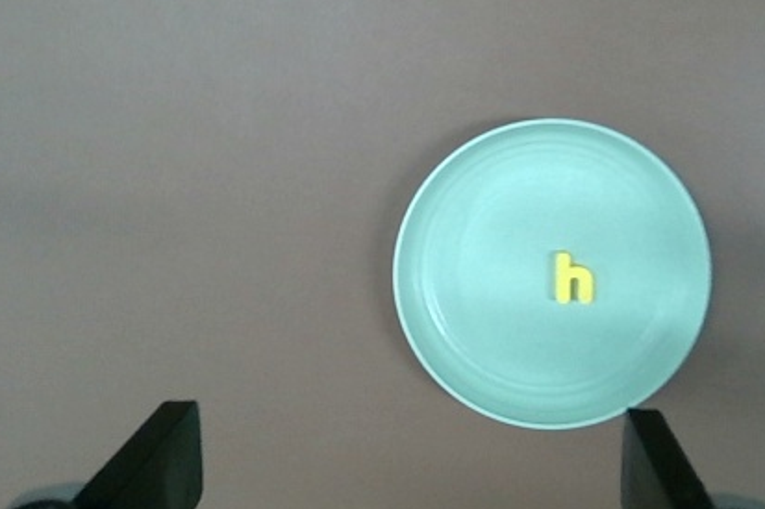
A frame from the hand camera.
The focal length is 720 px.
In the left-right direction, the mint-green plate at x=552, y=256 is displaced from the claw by 7.3 centimeters right.
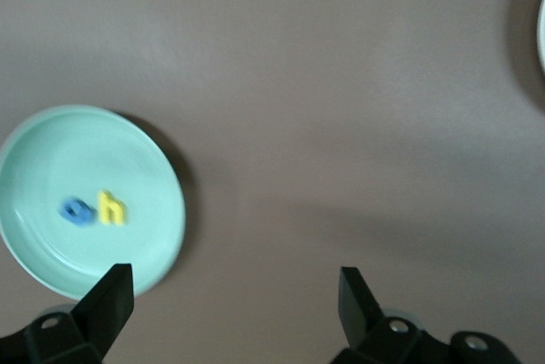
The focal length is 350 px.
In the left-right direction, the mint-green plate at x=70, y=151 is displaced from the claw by 18.5 centimeters left.
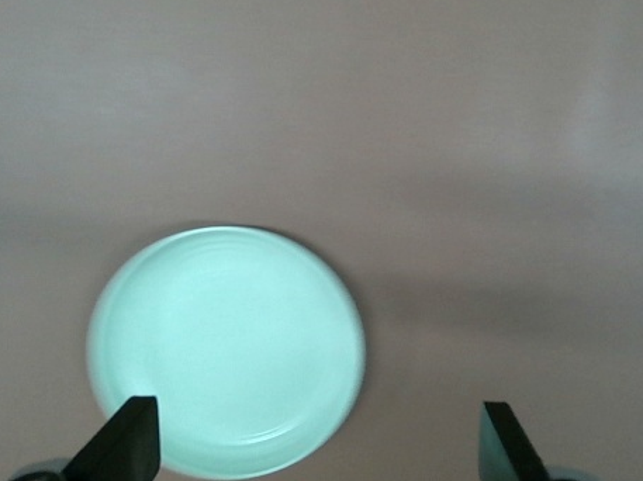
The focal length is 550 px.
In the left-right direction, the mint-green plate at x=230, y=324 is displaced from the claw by 8.8 centimeters left.
